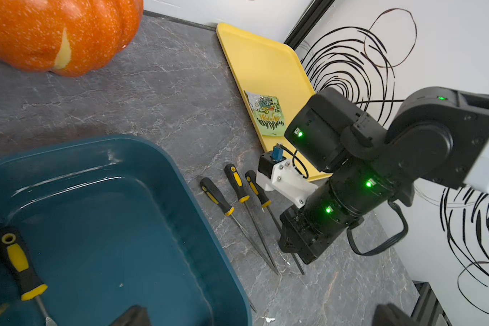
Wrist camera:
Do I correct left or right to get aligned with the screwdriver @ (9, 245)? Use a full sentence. The lateral correction needed for the screwdriver @ (9, 245) is to the left.
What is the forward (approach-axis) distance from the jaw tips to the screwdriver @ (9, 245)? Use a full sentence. The approach-axis offset between the TCP and the screwdriver @ (9, 245) is 0.094 meters.
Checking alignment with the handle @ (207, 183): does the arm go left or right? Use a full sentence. Relative to the gripper, the handle @ (207, 183) is on the left.
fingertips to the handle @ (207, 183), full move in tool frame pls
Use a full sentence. In the end effector's own frame, reaching the handle @ (207, 183) takes a move of 0.076 meters left, 0.073 meters down and 0.240 meters forward.
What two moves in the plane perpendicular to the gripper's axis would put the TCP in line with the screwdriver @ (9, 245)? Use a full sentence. The alignment correction needed for the screwdriver @ (9, 245) in gripper coordinates is 0.210 meters left and 0.050 meters down.
